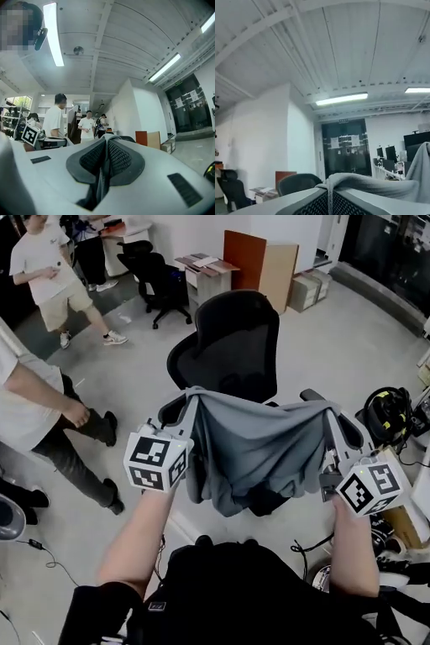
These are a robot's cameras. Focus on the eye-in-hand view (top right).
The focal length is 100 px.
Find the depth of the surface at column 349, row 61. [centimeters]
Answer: 203.6 centimeters
